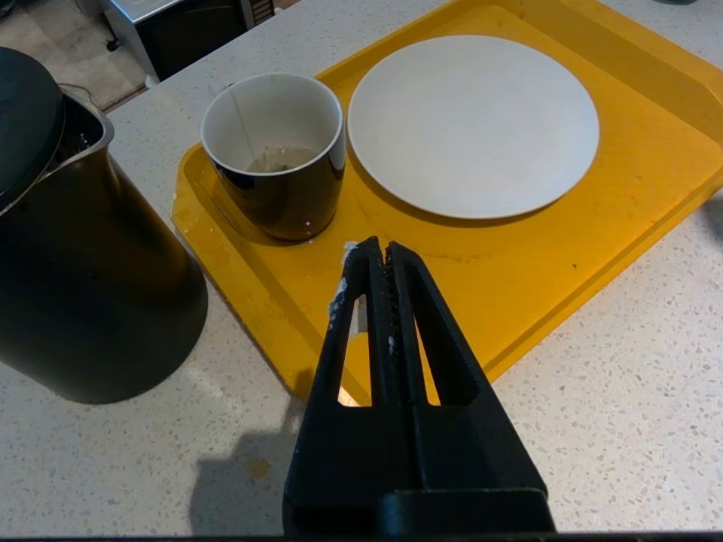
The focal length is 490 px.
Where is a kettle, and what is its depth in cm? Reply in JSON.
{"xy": [6, 226], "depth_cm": 19.3}
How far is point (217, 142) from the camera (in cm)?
32.0
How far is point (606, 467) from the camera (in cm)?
29.1
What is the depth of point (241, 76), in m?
0.47
